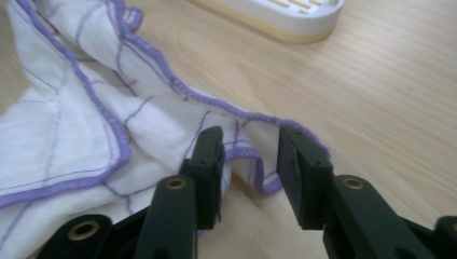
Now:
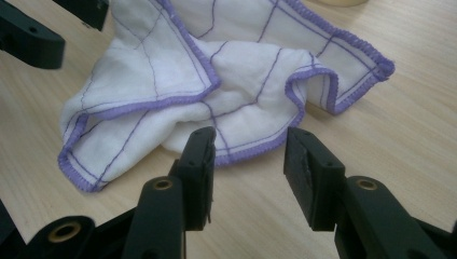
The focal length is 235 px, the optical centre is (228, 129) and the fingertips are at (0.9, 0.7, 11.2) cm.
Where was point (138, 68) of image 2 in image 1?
[34, 137]
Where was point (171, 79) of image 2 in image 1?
[74, 151]
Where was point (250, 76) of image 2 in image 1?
[169, 147]
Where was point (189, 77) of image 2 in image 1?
[96, 146]
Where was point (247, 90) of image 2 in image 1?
[166, 162]
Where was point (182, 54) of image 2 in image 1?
[94, 114]
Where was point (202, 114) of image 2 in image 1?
[103, 201]
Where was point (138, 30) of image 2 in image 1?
[51, 80]
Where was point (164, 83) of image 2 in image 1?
[63, 158]
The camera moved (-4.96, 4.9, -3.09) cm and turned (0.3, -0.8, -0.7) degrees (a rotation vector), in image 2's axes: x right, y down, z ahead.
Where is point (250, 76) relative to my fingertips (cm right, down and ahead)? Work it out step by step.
In image 1: (169, 147)
Lens distortion: small
Without the rotation = (169, 147) rotated by (-0.3, 0.8, 0.7) degrees = (172, 147)
Parallax in x = 172 - 250 = -78 px
Pixels from centre = 172 - 228 = -56 px
Depth = (focal length * move right - pixels from centre * move ahead) / parallax = (235 * (-4.96) - (-56) * (-3.09)) / (-78) = (-1165.6 - 173.04) / (-78) = -1338.64 / (-78) = 17.2 cm
Right of the camera = (x - centre x) * depth / focal length = (250 - 228) * 17.2 / 235 = 1.6 cm
Down from the camera = (y - centre y) * depth / focal length = (76 - 129) * 17.2 / 235 = -3.9 cm
From the fingertips = (right, down, depth) - fingertips = (1.6, -3.9, 17.2) - (0.9, 0.7, 11.2) = (0.7, -4.6, 6.0) cm
If I closed now, would that point be between the fingertips? no
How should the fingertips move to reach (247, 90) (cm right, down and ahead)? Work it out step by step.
In image 1: (166, 162)
Lens distortion: small
Without the rotation = (166, 162) rotated by (-0.3, 0.8, 0.7) degrees = (169, 162)
Parallax in x = 169 - 247 = -78 px
Pixels from centre = 169 - 228 = -59 px
Depth = (focal length * move right - pixels from centre * move ahead) / parallax = (235 * (-4.96) - (-59) * (-3.09)) / (-78) = (-1165.6 - 182.31) / (-78) = -1347.91 / (-78) = 17.3 cm
Right of the camera = (x - centre x) * depth / focal length = (247 - 228) * 17.3 / 235 = 1.4 cm
Down from the camera = (y - centre y) * depth / focal length = (90 - 129) * 17.3 / 235 = -2.9 cm
From the fingertips = (right, down, depth) - fingertips = (1.4, -2.9, 17.3) - (0.9, 0.7, 11.2) = (0.5, -3.6, 6.1) cm
If I closed now, would that point be between the fingertips? no
